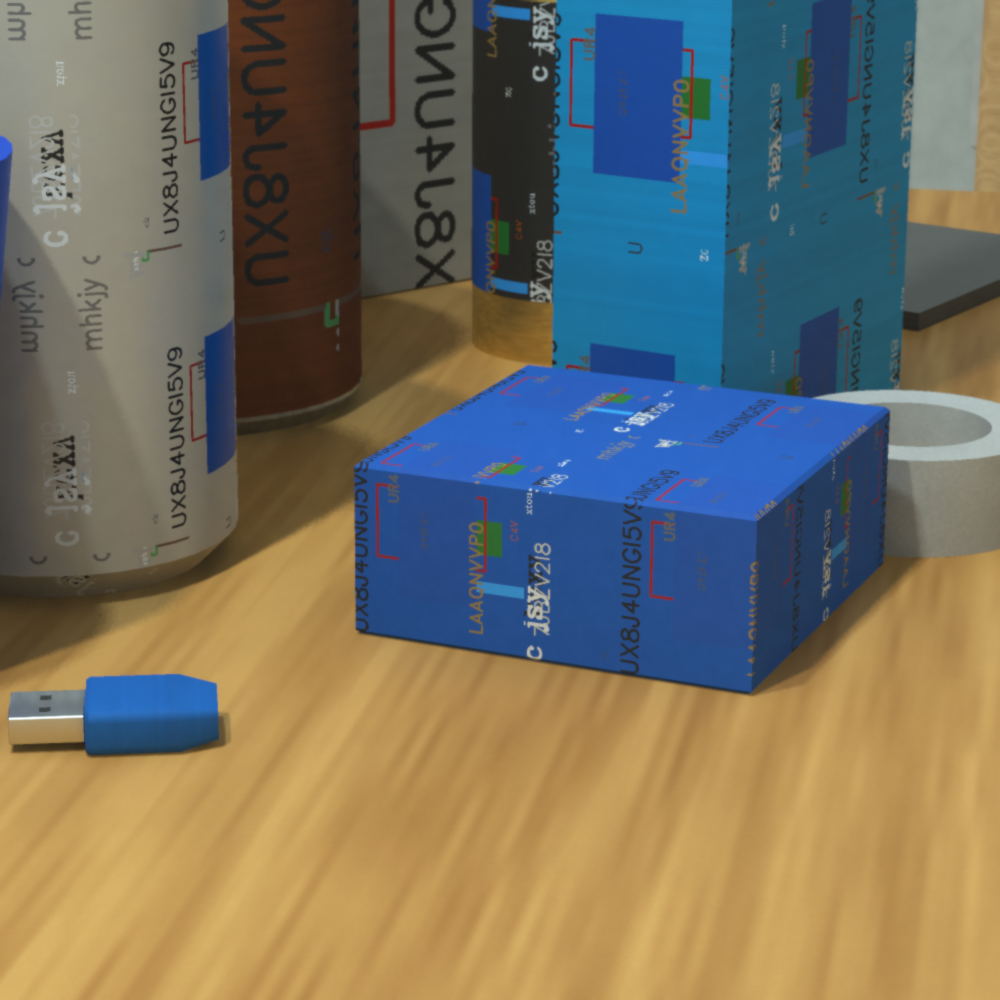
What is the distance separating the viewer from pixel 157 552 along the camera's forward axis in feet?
1.783

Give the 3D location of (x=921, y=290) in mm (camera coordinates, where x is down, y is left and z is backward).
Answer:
(-53, -106, -760)

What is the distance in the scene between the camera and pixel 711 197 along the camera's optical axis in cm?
58.6

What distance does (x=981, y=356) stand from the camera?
716 millimetres

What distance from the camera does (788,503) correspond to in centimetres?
50.5

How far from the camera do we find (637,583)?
1.647ft

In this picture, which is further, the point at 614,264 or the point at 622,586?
the point at 614,264

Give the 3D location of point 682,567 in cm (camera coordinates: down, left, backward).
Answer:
(1.1, -3.0, -49.8)

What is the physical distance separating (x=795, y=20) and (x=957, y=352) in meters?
0.144

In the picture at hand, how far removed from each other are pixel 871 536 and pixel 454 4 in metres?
0.260

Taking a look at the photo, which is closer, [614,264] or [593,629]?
[593,629]

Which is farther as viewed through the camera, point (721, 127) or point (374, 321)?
point (374, 321)

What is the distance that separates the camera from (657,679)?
506mm

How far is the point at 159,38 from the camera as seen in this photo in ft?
1.700

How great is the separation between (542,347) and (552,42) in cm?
7.1

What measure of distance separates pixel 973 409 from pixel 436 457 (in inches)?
5.17

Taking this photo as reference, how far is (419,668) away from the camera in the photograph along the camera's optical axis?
511mm
